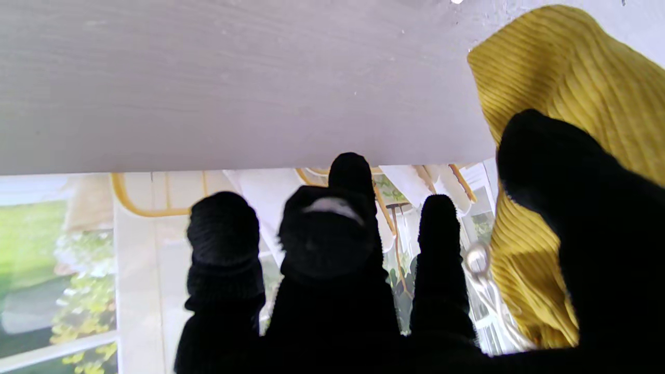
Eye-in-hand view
From the lens, the surface at [202, 124] is about 31.0 centimeters away.
Of the surface at [175, 87] and the surface at [169, 229], the more remote from the camera is the surface at [169, 229].
The surface at [313, 90] and the surface at [161, 229] sit about 30.8 centimeters from each other.
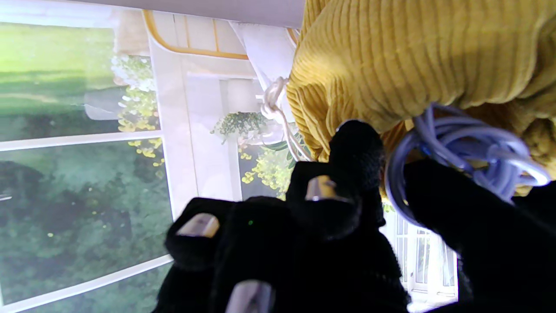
From the lens, the surface at [209, 143] is about 45.6 centimeters away.
Of the surface at [156, 197] and the surface at [263, 143], the more remote from the camera is the surface at [263, 143].
The surface at [157, 150] and the surface at [222, 171] sit about 12.3 centimeters from each other.
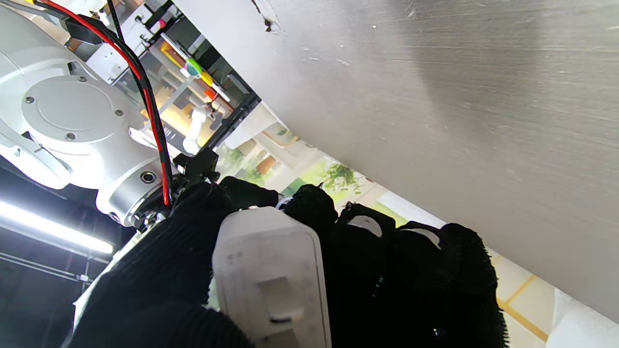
From the lens, the surface at [51, 225] is about 260.9 centimeters away.
Of the surface at [419, 98] and the surface at [470, 52], the more remote from the camera is the surface at [419, 98].
The surface at [51, 225] and the surface at [300, 124] sit about 315.7 centimeters from each other.
